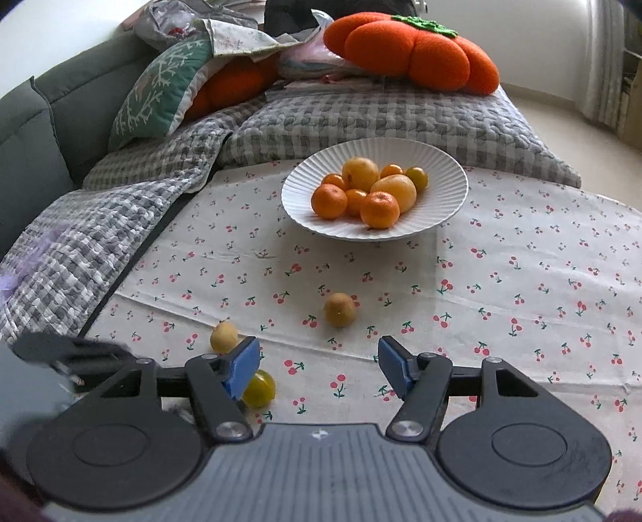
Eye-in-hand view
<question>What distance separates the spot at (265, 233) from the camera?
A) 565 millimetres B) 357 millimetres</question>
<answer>B)</answer>
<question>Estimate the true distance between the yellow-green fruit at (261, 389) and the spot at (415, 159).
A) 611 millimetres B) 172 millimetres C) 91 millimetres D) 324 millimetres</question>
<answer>D)</answer>
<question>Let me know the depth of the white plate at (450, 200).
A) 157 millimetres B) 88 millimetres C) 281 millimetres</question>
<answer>C)</answer>
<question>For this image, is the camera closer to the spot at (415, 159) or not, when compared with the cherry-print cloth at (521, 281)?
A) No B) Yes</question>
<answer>A)</answer>
